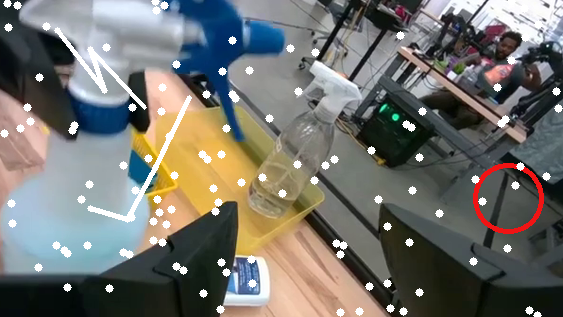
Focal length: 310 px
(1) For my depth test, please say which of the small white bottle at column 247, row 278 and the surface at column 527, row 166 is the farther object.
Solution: The surface at column 527, row 166.
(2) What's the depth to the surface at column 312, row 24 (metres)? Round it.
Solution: 5.0 metres.
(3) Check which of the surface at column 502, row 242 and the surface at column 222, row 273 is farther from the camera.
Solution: The surface at column 502, row 242.
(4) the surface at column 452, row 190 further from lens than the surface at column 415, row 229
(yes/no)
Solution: Yes.
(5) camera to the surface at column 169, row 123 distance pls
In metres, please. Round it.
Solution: 0.5 metres.
